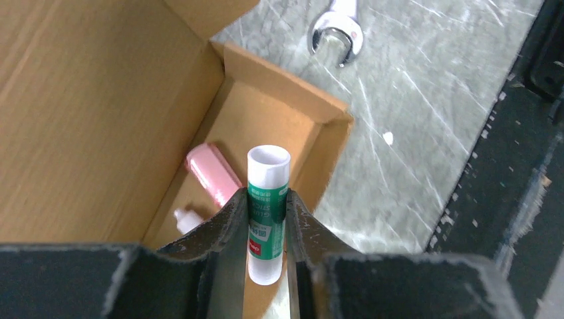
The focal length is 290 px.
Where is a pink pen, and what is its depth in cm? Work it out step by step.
Pixel: (208, 166)
Opposite edges: (201, 183), (227, 162)
Apparent span = sqrt((227 - 201)^2 + (183 - 162)^2) = 33 px
Actual span ≈ 2.4 cm
Distance = focal length * actual span / apparent span = 290 * 2.4 / 33 = 21.1 cm
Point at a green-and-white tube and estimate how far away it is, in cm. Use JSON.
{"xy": [267, 156], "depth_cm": 13.1}
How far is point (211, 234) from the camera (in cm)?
8.7
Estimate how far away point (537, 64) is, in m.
0.25
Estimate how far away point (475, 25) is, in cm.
25.0
